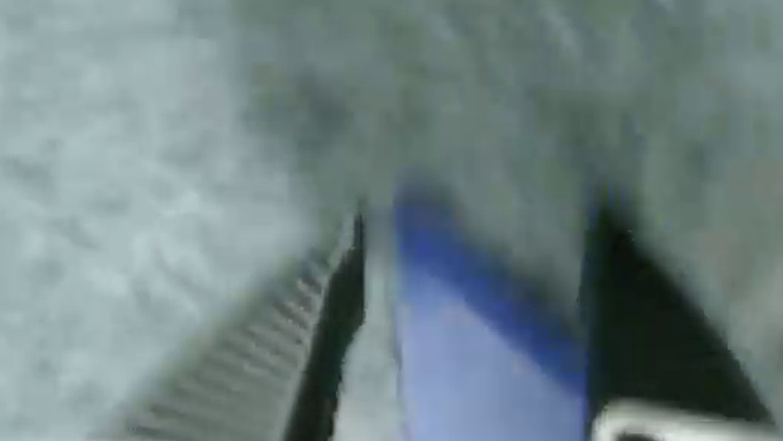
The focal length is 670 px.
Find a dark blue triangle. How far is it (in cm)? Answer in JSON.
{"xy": [492, 369], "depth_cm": 11.8}
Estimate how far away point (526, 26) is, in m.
0.11
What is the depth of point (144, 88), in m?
0.11
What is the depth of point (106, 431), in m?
0.07
